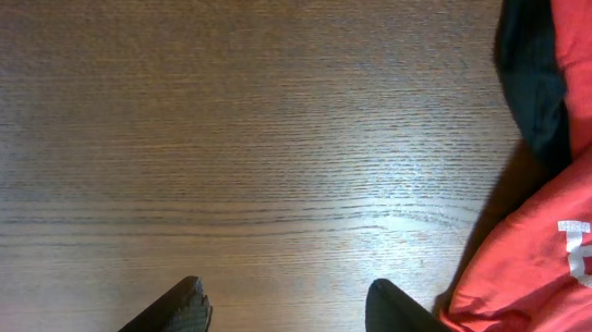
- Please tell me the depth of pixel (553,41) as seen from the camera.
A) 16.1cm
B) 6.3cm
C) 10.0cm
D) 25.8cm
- A
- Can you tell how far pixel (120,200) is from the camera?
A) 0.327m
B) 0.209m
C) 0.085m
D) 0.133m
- B
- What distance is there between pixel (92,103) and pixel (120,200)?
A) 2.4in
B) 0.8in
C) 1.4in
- A
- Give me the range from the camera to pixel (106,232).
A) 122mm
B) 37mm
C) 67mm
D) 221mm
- D
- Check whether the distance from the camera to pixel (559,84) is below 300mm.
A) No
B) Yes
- B
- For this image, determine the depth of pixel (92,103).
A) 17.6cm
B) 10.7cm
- A
